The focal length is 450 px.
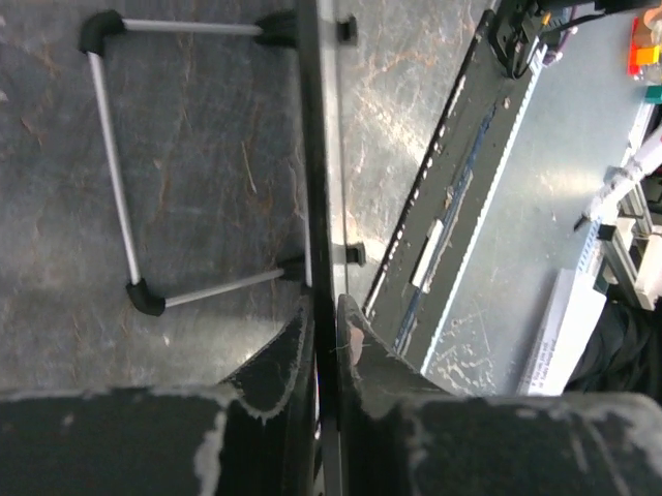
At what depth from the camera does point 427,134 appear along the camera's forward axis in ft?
1.340

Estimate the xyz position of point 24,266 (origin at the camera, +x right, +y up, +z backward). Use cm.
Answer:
(-14.8, -0.9, -21.5)

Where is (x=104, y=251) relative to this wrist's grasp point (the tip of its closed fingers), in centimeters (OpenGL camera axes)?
(-12.0, 1.7, -9.0)

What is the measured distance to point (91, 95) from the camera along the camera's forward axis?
0.221 m

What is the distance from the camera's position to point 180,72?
0.813 feet

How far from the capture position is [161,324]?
0.881 feet

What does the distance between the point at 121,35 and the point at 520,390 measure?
0.655m

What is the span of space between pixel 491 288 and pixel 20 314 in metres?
0.479

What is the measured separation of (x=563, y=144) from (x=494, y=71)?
215mm

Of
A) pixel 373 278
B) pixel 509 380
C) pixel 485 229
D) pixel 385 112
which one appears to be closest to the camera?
pixel 385 112

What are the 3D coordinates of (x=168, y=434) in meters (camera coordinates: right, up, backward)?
(-0.012, -0.014, -0.032)

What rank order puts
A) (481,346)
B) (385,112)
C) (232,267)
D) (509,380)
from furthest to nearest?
(509,380) → (481,346) → (385,112) → (232,267)

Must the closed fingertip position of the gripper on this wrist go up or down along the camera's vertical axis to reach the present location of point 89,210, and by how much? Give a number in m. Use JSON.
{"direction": "up", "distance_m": 0.038}

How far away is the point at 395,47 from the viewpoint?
0.359 meters

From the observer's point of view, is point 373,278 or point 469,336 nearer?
point 373,278

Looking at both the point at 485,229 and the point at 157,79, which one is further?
the point at 485,229

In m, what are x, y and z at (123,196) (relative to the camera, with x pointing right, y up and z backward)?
(-0.111, 0.028, -0.240)

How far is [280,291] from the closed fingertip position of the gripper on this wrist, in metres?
0.180

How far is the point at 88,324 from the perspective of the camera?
24.0 cm

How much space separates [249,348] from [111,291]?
0.350 ft

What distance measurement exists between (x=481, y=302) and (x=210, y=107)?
39.6 centimetres

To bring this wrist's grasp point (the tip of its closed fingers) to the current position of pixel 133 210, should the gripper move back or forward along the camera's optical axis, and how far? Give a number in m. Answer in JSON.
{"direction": "forward", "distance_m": 0.096}

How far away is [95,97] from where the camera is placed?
0.729 feet

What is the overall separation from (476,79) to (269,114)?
0.825 ft

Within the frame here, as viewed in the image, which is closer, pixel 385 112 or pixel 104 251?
pixel 104 251

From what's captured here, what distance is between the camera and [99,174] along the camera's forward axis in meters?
0.230

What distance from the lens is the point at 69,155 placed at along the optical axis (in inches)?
8.62
